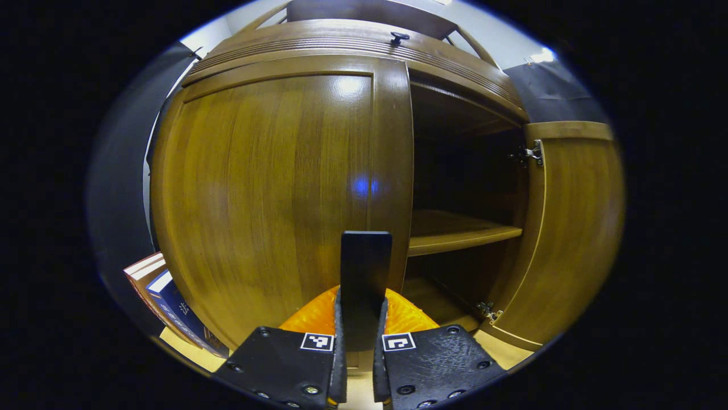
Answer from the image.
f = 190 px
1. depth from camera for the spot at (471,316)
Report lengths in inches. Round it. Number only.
12
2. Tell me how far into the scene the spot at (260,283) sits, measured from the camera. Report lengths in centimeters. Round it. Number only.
15
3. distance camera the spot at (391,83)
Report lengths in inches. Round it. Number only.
5
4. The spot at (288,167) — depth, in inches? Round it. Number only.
5
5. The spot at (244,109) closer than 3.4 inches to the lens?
no
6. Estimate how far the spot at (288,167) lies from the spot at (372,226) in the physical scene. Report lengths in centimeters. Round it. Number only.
9
